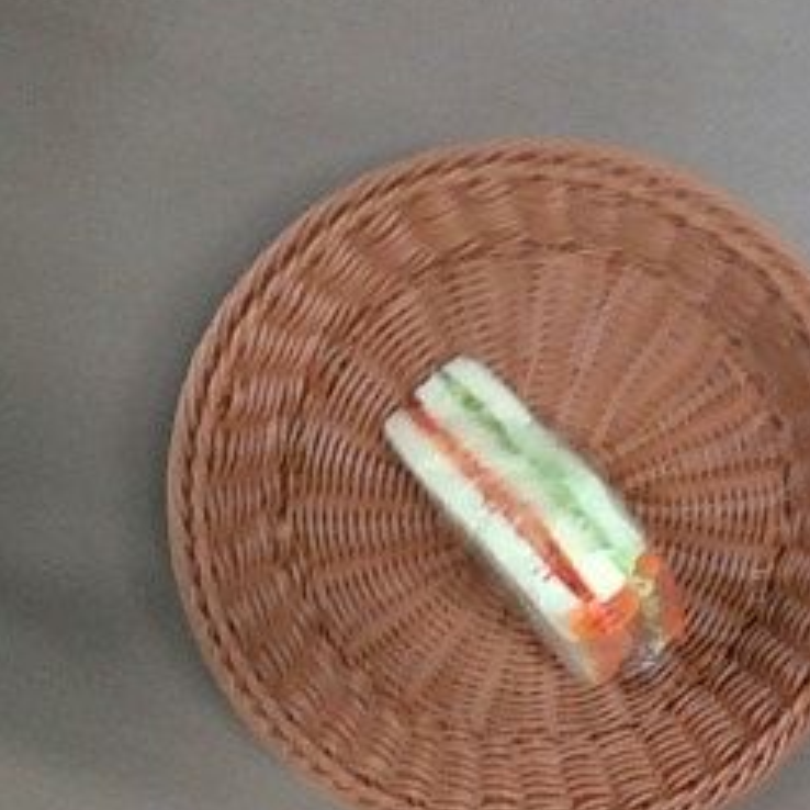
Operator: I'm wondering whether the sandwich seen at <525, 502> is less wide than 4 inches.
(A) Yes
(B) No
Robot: (A)
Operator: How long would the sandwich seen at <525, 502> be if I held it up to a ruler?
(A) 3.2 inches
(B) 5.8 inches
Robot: (B)
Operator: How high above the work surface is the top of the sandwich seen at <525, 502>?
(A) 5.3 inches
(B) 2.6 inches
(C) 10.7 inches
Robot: (A)
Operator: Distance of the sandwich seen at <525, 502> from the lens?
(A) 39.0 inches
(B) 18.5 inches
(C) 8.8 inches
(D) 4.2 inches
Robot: (B)
